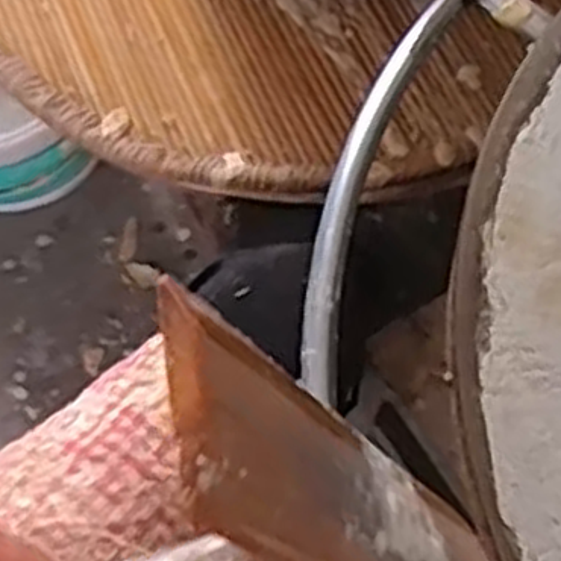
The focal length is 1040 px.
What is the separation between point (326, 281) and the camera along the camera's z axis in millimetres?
556

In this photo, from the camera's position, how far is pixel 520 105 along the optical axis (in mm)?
538

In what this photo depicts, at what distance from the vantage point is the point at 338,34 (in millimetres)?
708

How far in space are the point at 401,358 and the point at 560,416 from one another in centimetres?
25.0

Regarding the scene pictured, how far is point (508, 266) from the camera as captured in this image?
1.677 ft

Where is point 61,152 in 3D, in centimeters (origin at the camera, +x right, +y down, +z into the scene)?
(-22.1, -13.1, 106.6)

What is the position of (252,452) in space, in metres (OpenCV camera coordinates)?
(-0.006, 0.037, 0.238)

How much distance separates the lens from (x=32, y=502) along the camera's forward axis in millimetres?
543

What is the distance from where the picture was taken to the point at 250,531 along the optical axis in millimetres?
238

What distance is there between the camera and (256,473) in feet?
0.782

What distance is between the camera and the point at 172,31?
0.715m

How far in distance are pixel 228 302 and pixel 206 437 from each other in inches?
15.54

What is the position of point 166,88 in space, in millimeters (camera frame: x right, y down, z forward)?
(-77, -130, 701)

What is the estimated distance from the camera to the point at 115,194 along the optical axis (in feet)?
3.734
